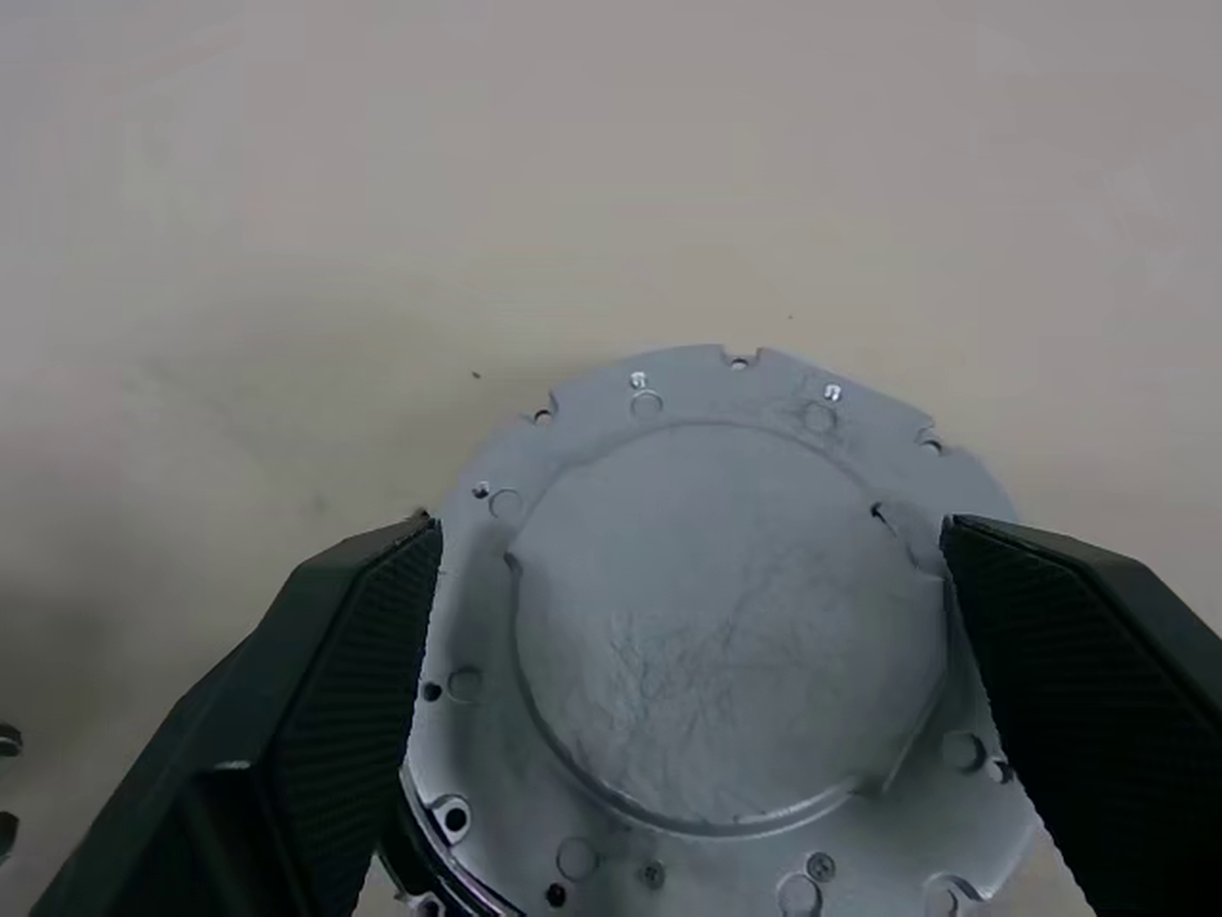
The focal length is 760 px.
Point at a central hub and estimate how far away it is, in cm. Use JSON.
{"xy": [732, 635], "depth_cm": 9.1}
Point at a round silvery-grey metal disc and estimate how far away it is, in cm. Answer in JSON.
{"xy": [701, 686], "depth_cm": 9.1}
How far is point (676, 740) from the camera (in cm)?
9.2
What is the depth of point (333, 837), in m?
0.064
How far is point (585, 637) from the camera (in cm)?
9.3
